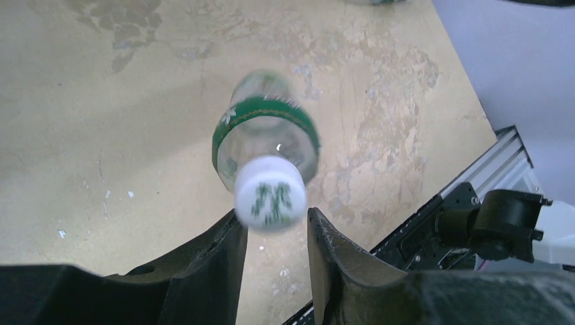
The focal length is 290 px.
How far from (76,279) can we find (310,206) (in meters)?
0.376

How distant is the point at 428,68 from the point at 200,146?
43.6 cm

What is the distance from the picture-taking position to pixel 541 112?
55.6 cm

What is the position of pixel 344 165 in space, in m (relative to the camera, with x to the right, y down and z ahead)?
(0.078, 0.000, 0.434)

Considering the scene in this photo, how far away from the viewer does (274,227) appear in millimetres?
120

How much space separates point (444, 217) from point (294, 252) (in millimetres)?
251

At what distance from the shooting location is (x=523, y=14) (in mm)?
493

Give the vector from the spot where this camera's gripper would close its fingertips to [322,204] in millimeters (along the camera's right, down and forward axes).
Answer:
(51, 31, 263)

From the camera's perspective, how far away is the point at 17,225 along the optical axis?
0.914 ft

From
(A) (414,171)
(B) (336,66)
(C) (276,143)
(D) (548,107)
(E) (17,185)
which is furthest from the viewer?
(D) (548,107)

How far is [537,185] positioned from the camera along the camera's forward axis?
611mm

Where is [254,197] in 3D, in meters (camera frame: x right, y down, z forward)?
(-0.014, 0.012, 0.115)

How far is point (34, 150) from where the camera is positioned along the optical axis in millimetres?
291

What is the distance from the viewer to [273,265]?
372 millimetres

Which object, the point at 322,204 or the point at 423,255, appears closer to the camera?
the point at 322,204

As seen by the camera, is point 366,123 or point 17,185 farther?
point 366,123

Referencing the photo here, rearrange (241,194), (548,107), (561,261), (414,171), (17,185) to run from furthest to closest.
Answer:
(548,107)
(414,171)
(561,261)
(17,185)
(241,194)

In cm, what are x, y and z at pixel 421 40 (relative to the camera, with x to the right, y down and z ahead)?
(24.2, -23.3, 53.9)

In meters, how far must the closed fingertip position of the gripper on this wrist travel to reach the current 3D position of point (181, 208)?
0.226

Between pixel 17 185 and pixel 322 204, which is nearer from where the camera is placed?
pixel 17 185

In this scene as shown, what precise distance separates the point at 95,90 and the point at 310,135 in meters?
0.290

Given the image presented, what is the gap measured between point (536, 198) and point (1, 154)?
58.8 centimetres

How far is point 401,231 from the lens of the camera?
0.459 metres

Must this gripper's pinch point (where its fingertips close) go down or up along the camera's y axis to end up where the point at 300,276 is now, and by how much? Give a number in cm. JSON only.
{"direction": "down", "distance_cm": 12.3}

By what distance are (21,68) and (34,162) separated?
0.098 metres

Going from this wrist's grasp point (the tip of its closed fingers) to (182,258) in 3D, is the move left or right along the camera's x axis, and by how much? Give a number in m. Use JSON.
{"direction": "left", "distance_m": 0.023}

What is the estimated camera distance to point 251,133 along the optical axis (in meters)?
0.142
